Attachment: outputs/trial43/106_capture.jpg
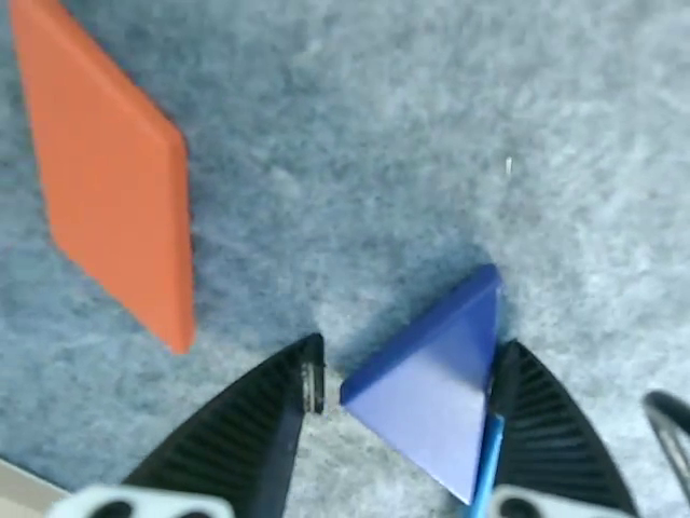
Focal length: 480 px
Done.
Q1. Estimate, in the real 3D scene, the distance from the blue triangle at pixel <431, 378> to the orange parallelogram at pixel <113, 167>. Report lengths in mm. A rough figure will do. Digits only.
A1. 79

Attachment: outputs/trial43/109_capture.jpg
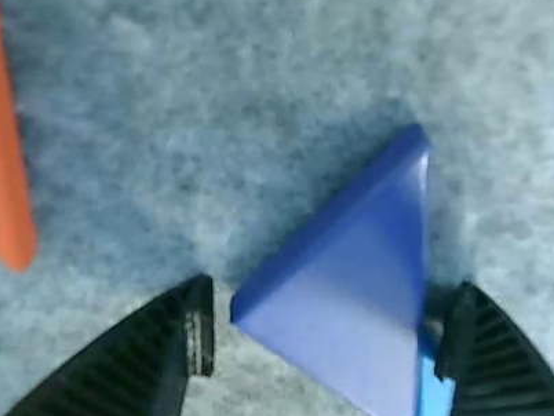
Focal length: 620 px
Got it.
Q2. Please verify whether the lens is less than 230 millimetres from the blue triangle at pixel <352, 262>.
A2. Yes.

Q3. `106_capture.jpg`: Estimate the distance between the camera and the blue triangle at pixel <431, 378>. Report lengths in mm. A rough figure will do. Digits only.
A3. 110

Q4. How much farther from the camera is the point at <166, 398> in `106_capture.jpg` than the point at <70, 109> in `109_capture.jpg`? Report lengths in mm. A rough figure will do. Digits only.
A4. 24

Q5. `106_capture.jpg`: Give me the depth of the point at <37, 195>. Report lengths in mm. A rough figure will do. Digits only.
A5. 104

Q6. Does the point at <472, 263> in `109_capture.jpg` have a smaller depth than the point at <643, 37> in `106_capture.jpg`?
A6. No.

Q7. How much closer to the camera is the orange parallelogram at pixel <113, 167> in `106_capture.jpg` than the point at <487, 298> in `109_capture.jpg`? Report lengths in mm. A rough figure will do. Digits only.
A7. 24

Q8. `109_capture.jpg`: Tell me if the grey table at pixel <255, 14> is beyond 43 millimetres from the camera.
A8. Yes.

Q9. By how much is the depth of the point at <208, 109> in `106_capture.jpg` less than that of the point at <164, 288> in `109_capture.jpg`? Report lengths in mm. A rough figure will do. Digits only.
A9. 24

